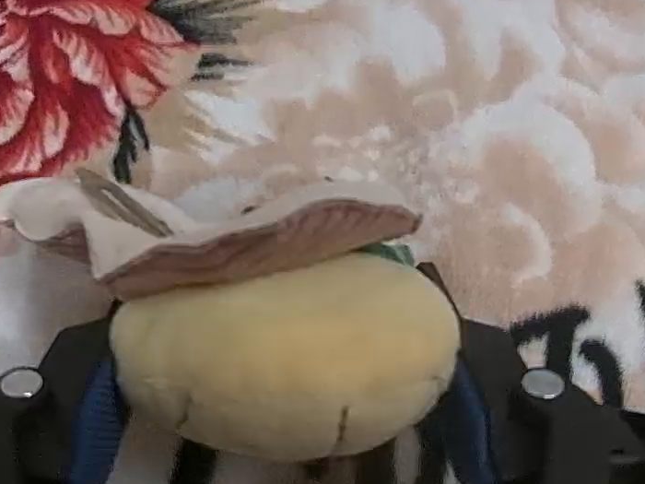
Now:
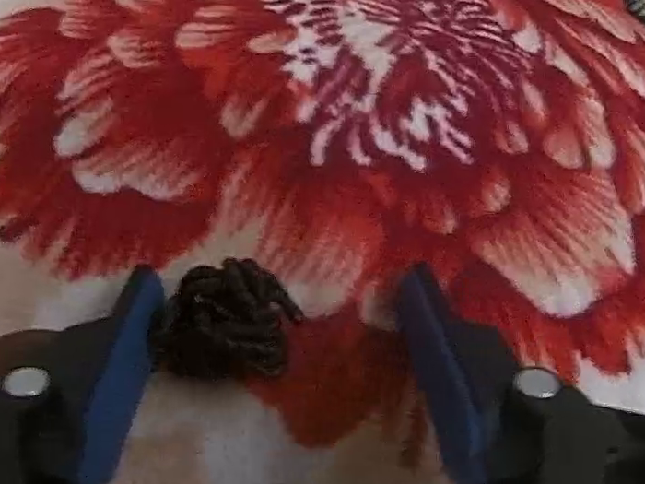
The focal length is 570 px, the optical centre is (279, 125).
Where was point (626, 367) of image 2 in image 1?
out of view
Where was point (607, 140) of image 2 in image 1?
[20, 122]
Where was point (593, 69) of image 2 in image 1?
[42, 67]
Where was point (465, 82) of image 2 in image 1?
out of view
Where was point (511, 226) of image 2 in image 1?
out of view
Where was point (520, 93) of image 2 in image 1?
out of view
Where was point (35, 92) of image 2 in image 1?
out of view
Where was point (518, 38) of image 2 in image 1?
out of view
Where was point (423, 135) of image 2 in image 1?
out of view
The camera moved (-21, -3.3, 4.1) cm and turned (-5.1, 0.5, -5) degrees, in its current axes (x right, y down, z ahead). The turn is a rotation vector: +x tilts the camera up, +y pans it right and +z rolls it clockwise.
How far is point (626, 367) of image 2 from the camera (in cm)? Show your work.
In image 1: out of view, so can't triangulate
Estimated depth ~ 11.2 cm
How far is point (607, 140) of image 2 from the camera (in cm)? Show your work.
In image 1: (20, 122)
Lens distortion: too large to triangulate
Estimated depth ~ 16.2 cm
